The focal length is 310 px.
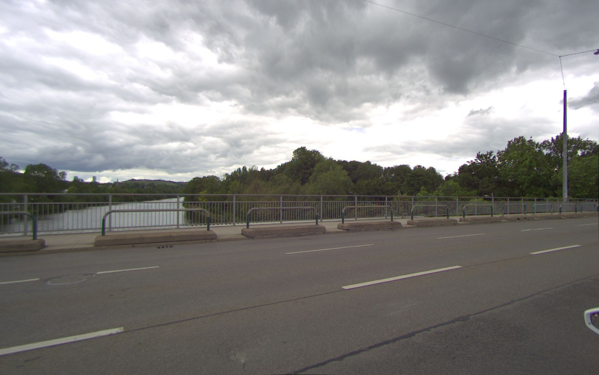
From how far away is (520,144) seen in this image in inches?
2422

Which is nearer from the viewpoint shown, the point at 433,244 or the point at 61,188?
the point at 433,244

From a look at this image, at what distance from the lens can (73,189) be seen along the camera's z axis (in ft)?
34.1

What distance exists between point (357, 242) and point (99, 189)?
9.03 meters

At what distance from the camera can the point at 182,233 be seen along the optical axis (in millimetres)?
9384

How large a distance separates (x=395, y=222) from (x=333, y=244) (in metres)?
6.63

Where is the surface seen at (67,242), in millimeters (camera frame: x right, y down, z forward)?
(-6143, 1326, 8066)

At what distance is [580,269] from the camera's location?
591cm

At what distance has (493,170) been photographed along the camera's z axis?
2568 inches

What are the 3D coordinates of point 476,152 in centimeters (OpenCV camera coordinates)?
(3909, -807, 6875)

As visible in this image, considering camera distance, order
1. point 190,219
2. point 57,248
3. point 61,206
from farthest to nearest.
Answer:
1. point 190,219
2. point 61,206
3. point 57,248

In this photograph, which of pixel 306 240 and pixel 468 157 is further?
pixel 468 157

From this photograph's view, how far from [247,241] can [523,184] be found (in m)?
73.4

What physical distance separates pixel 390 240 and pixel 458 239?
7.18 feet

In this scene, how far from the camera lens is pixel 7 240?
7.38 metres

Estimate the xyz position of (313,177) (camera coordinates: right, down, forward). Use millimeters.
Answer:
(2991, -2997, 78829)

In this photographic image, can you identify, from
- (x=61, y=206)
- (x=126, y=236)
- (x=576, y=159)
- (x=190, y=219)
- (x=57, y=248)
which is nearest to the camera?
(x=57, y=248)

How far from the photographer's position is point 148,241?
8930 millimetres

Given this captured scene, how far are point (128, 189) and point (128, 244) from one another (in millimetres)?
3572

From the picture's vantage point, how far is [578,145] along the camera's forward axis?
207 ft

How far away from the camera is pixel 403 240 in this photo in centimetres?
930

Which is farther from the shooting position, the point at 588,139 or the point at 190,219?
the point at 588,139

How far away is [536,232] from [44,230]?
17324 millimetres
